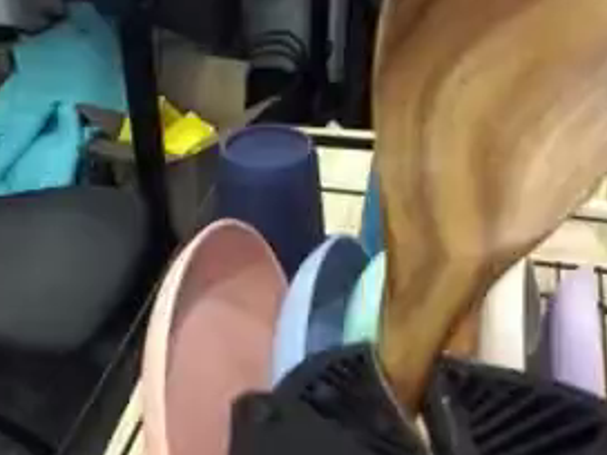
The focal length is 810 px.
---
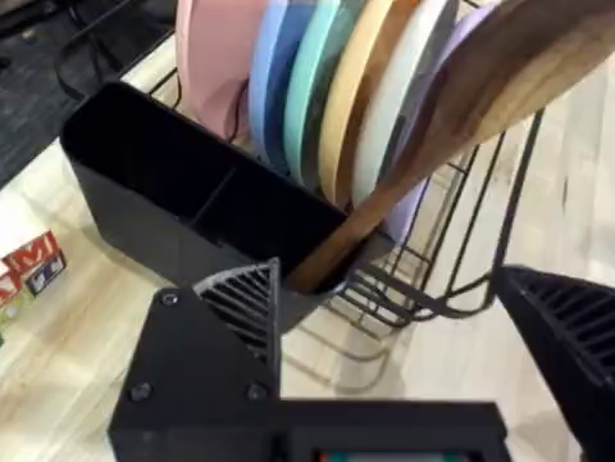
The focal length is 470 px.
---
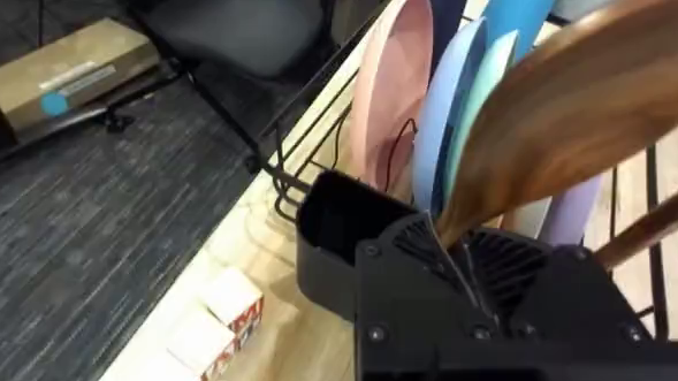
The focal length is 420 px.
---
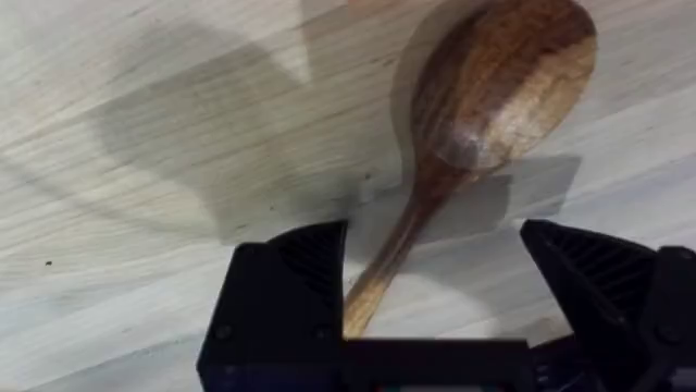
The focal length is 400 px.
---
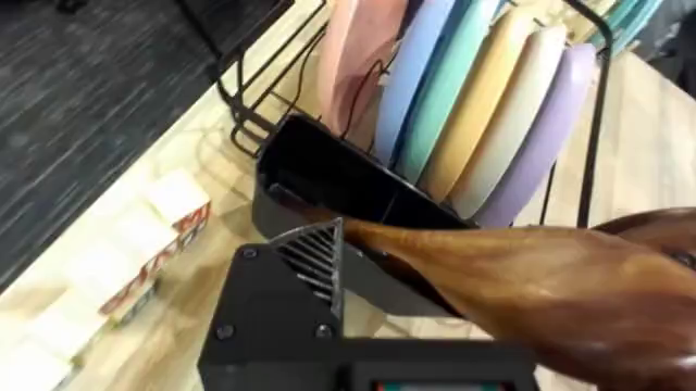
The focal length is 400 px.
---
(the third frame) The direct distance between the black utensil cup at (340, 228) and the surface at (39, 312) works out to 1137 millimetres.
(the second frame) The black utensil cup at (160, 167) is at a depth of 271 millimetres.
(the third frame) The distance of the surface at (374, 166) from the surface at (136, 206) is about 1124 millimetres.
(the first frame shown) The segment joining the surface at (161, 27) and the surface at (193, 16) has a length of 85 millimetres.
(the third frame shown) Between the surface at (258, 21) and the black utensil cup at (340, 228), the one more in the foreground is the black utensil cup at (340, 228).
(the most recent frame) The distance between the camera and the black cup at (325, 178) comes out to 274 millimetres.
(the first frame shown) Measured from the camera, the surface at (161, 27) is 2009 millimetres away.
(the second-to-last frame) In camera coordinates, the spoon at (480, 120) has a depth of 173 millimetres.
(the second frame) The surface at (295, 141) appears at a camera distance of 291 millimetres.
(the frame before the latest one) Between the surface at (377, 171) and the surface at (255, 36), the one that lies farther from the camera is the surface at (377, 171).
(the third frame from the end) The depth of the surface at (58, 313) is 1080 millimetres.
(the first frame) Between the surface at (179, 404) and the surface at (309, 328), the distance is 88 millimetres.
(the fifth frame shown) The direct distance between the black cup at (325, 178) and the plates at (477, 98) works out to 116 millimetres.
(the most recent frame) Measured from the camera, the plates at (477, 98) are 265 millimetres away.
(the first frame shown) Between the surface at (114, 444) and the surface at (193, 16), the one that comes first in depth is the surface at (114, 444).
